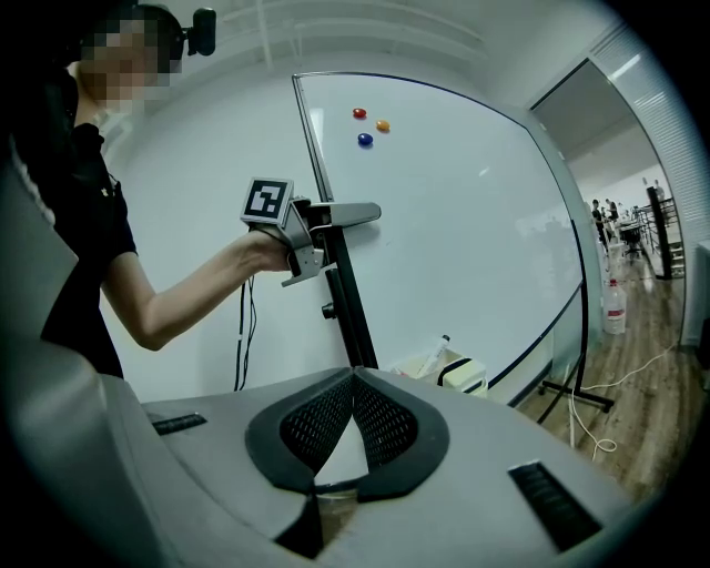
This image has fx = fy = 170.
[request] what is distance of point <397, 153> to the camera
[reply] Approx. 10.5 inches.
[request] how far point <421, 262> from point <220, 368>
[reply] Approx. 33.7 inches.
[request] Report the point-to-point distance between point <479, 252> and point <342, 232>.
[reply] Approx. 10.5 inches.
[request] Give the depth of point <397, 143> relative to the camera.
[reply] Approx. 10.5 inches.
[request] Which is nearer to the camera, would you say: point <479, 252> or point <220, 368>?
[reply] Point <479, 252>.
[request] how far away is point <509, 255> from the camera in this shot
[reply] Approx. 11.8 inches.
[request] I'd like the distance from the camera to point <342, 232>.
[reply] Approx. 9.5 inches.
